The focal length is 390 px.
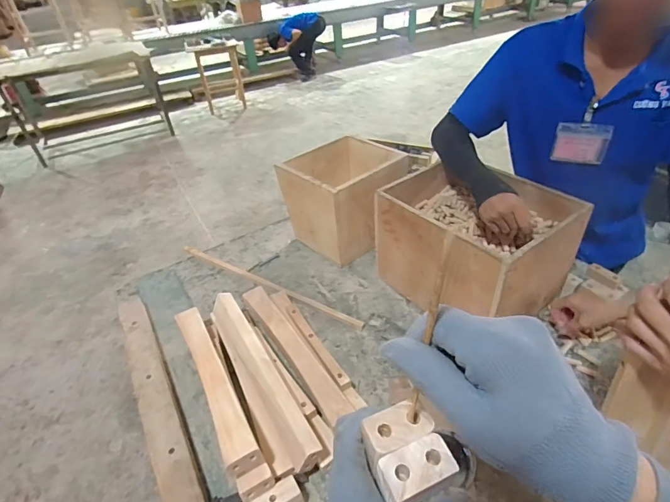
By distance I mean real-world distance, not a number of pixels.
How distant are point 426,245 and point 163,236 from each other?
2.297 meters

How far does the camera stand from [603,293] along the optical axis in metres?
0.780

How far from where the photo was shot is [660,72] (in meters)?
0.770

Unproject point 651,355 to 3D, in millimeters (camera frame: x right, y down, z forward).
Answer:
(324, 107, 401)

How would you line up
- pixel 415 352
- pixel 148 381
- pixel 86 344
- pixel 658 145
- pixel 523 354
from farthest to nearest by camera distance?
pixel 86 344 > pixel 658 145 > pixel 148 381 > pixel 415 352 > pixel 523 354

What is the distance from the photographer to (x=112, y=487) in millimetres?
1406

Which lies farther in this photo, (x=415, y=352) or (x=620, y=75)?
(x=620, y=75)

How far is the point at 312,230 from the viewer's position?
1.031 meters

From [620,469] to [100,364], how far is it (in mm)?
2081

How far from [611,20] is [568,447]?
40.50 inches

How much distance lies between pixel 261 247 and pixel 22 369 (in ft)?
5.271

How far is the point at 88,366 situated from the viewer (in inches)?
72.38

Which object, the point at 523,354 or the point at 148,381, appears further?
the point at 148,381

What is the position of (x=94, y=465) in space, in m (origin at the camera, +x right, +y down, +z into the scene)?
(-0.906, 0.809, 1.478)

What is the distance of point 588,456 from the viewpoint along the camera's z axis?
7.15 inches

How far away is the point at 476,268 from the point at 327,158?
0.566 metres

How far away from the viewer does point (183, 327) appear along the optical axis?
78.0 centimetres

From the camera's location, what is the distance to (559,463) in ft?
0.595

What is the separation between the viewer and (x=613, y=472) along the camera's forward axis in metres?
0.181

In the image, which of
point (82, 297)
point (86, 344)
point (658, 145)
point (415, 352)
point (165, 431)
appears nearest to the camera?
point (415, 352)

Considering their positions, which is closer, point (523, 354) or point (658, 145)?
point (523, 354)

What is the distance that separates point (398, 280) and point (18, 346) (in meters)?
2.108

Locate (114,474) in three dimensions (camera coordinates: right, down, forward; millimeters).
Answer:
(-806, 818, 1435)
